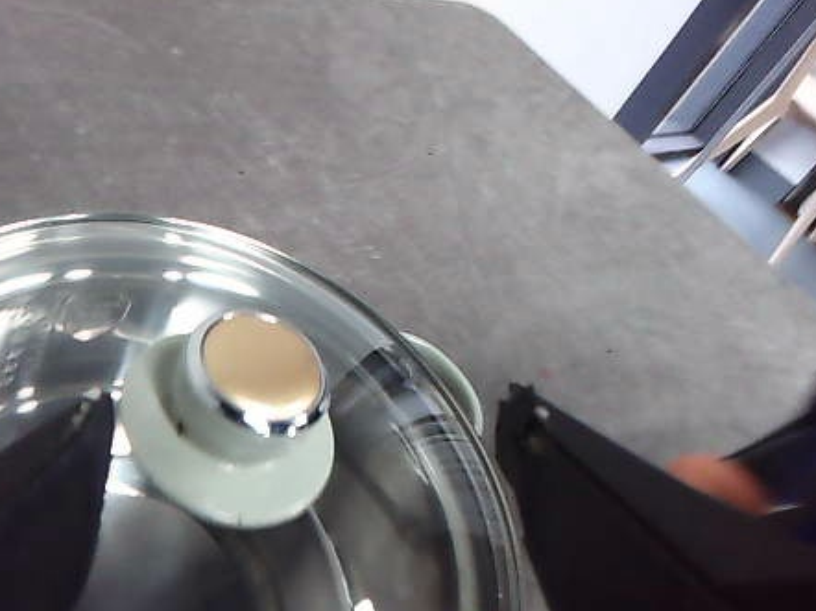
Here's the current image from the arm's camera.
The TCP must translate sideways to align with the knob, by 19 mm to the left.
The gripper's remaining advance to be level with the knob is 99 mm.
